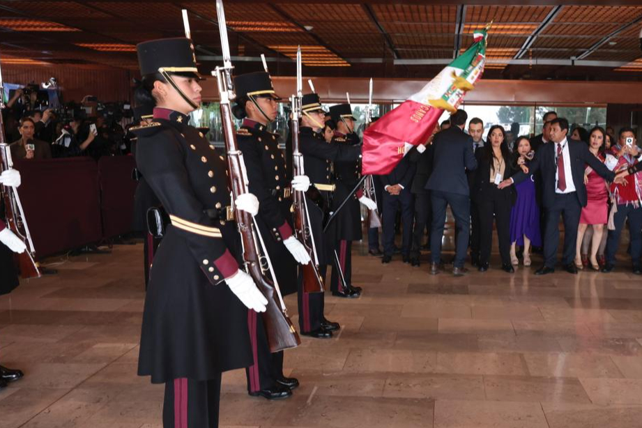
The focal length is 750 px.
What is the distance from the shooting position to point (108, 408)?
4059mm

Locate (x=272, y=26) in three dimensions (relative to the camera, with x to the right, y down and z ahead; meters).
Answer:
(-0.61, -2.37, 9.61)

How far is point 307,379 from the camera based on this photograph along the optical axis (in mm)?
4487

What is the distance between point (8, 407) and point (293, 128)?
7.62 ft

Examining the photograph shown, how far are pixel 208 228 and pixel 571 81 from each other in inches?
412

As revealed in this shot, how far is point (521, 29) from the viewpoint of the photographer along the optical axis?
9579 mm

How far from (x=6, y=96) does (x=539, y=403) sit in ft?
39.4

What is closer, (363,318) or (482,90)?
(363,318)

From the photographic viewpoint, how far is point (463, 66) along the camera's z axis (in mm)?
4318

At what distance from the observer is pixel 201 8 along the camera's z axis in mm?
8476

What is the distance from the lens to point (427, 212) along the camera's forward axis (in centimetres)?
842

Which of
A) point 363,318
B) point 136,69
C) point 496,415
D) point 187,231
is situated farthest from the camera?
point 136,69

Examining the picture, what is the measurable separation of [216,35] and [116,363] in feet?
23.3

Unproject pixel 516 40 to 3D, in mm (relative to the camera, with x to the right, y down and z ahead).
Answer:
(2742, -2433, 10498)

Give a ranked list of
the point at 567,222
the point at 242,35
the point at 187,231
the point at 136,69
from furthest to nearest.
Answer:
1. the point at 136,69
2. the point at 242,35
3. the point at 567,222
4. the point at 187,231

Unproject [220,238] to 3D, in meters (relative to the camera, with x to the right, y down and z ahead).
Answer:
(-0.36, 0.09, 2.68)

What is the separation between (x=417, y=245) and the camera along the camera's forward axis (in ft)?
27.5

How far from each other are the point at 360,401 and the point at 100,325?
8.56ft

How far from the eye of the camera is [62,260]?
8.96 meters

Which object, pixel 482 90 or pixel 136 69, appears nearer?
pixel 482 90

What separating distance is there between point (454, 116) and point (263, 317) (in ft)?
17.3

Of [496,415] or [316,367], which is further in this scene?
[316,367]

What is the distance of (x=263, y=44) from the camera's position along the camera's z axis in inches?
445
